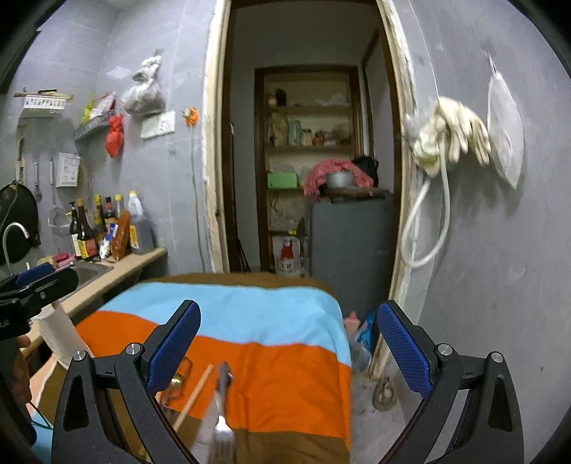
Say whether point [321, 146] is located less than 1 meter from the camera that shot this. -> no
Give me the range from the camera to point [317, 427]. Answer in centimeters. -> I'd say 18.6 centimeters.
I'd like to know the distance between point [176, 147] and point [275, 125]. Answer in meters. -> I get 1.348 meters.
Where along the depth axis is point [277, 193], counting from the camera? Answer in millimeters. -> It's roughly 2018 millimeters from the lens.
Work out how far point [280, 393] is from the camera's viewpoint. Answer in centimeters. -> About 23.7 centimeters.
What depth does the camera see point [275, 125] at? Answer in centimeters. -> Estimated at 180.5 centimeters.
